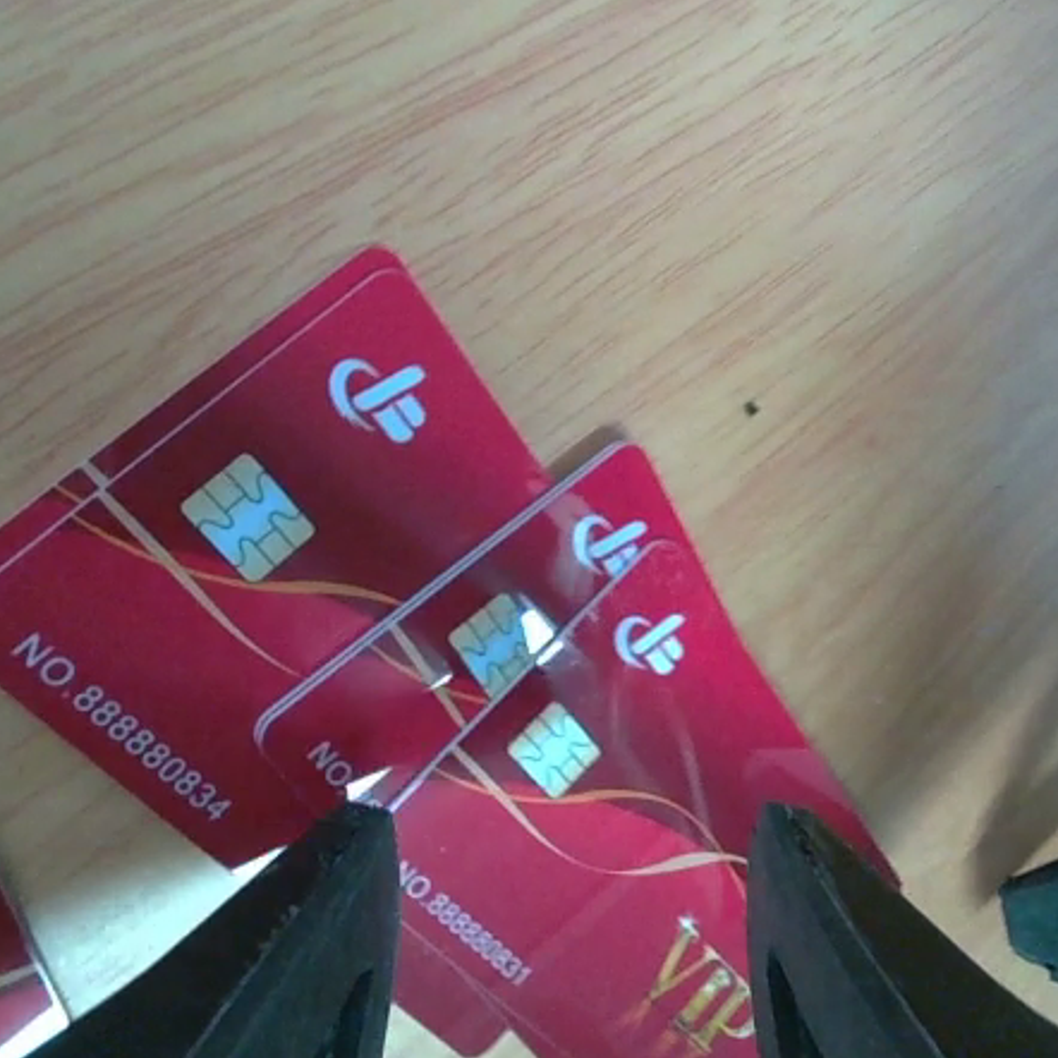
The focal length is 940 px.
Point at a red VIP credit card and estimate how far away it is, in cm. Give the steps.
Pixel: (252, 525)
Opposite edges: (71, 740), (499, 411)
Size in the image = sqrt((499 - 71)^2 + (740 - 411)^2) = 540 px
Real size ≈ 5.4 cm
Distance = focal length * real size / size in the image = 940 * 5.4 / 540 = 9.4 cm
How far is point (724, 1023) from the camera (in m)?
0.144
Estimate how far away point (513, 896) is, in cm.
11.7
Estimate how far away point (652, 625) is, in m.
0.119
